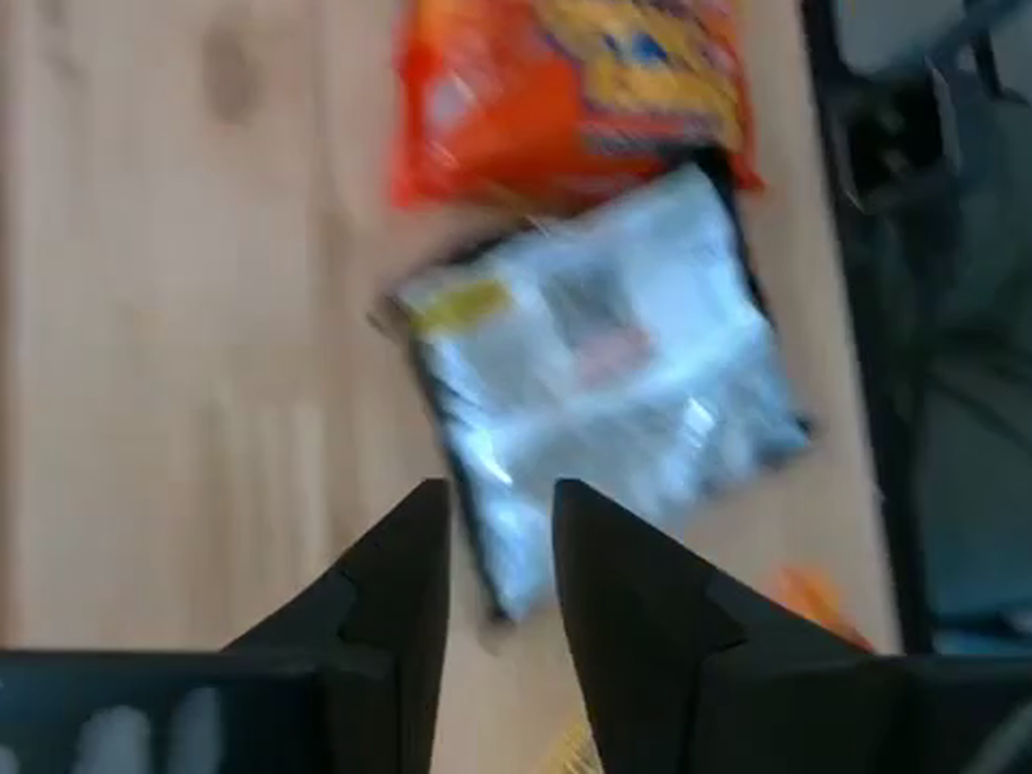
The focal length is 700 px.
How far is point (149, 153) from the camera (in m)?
0.218
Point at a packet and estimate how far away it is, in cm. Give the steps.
Pixel: (594, 351)
Endpoints: (448, 452), (768, 327)
Size in the image = √((768 - 448)² + (452 - 327)²) = 344 px
Physical size ≈ 11.3 cm
Distance from the camera = focal length · physical size / size in the image = 700 · 11.3 / 344 = 23.0 cm
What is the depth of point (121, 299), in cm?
21.0
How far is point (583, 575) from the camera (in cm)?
8.8
